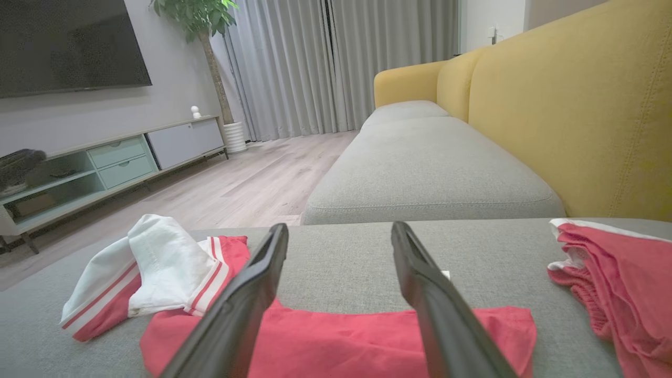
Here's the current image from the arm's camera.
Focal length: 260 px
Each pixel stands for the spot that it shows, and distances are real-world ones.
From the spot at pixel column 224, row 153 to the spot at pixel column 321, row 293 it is 3.05 metres.
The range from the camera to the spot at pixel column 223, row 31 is 2.73 metres.
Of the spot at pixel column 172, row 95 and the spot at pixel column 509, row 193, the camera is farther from the spot at pixel column 172, row 95.
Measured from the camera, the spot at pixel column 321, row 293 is 0.26 metres away.
